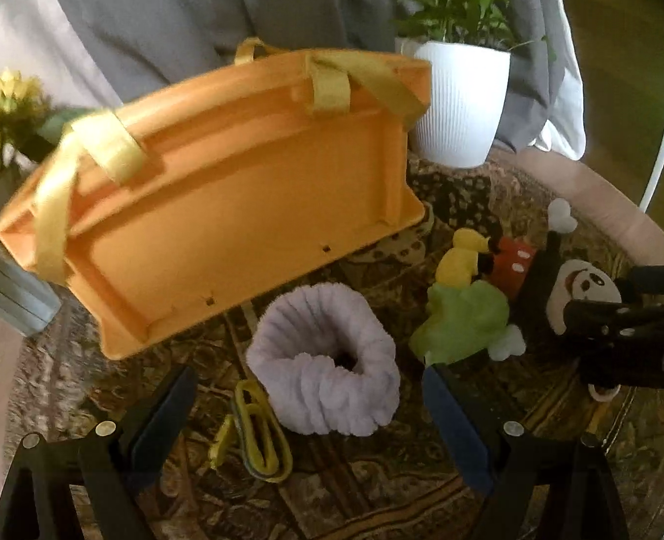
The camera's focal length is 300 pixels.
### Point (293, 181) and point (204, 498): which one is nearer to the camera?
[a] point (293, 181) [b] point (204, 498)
[b] point (204, 498)

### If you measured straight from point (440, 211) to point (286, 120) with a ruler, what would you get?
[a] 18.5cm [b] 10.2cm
[a] 18.5cm

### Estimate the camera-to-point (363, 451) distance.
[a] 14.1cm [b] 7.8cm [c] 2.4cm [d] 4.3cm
[a] 14.1cm

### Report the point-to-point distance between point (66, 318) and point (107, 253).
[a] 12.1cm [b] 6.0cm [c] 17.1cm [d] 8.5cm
[c] 17.1cm

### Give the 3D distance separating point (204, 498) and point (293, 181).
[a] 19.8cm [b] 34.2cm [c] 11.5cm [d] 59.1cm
[a] 19.8cm

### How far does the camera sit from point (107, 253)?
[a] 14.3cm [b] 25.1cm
[a] 14.3cm

